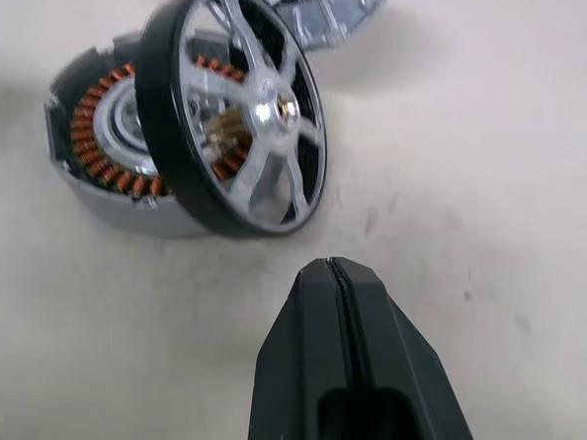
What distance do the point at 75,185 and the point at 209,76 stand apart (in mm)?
56

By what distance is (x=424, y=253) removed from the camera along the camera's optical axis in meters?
0.15

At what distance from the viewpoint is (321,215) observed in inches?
6.06

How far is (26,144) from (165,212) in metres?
0.09

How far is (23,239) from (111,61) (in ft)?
0.25

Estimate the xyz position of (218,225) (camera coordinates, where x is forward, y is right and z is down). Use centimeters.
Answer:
(11.6, -2.2, 0.2)

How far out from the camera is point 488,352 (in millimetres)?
132

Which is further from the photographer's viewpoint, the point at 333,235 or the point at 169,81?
the point at 333,235

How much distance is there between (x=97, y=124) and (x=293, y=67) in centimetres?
7.6

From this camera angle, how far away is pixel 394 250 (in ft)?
0.49

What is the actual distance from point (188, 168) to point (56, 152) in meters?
0.06

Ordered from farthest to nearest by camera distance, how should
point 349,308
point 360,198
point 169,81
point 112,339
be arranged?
1. point 360,198
2. point 112,339
3. point 169,81
4. point 349,308

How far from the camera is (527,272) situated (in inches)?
5.85

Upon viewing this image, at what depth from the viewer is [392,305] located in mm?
73

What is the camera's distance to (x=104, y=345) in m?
0.12

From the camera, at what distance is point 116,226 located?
0.476 feet

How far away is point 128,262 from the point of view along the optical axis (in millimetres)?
138

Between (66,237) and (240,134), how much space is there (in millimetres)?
76

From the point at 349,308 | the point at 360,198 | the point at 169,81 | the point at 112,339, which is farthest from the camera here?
the point at 360,198

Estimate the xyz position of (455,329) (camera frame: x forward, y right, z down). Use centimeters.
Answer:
(13.5, 5.6, 3.8)

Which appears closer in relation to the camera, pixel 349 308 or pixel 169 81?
pixel 349 308

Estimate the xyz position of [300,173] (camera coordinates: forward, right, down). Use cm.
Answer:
(15.5, 0.3, -1.8)

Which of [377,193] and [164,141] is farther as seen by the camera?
[377,193]
